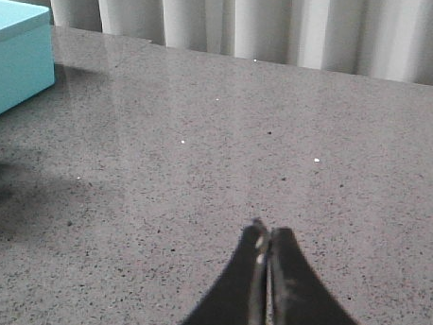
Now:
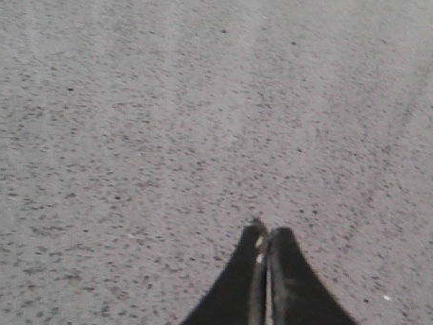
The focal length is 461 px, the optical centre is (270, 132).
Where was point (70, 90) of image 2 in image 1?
[168, 250]
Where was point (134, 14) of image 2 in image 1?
[211, 170]
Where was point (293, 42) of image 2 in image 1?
[338, 185]
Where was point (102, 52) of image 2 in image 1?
[189, 211]
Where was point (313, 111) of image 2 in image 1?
[355, 257]
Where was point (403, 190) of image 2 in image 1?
out of view
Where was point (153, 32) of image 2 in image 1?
[226, 186]
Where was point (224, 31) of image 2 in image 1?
[281, 179]
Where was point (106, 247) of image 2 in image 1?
out of view
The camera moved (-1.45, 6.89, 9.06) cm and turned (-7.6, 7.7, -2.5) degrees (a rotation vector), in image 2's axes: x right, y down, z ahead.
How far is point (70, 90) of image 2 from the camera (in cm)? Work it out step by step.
Same point in image 1: (168, 250)
Lens distortion: small
With the camera's turn undone = (168, 250) rotated by (7.6, -7.7, 2.5) degrees = (100, 184)
Disparity in y = 184 - 90 = 94 px
Pixels from centre = 184 - 132 = 52 px
Depth = (focal length * move down - pixels from centre * move ahead) / disparity = (461 * 6.89 - 52 * 9.06) / 94 = (3176.29 - 471.12) / 94 = 2705.17 / 94 = 28.8 cm
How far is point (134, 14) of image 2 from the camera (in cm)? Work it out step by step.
Same point in image 1: (211, 170)
Lens distortion: small
With the camera's turn undone = (211, 170) rotated by (7.6, -7.7, 2.5) degrees = (146, 105)
Disparity in y = 105 - 14 = 91 px
Pixels from centre = 105 - 132 = -27 px
Depth = (focal length * move down - pixels from centre * move ahead) / disparity = (461 * 6.89 - (-27) * 9.06) / 91 = (3176.29 - (-244.62)) / 91 = 3420.91 / 91 = 37.6 cm
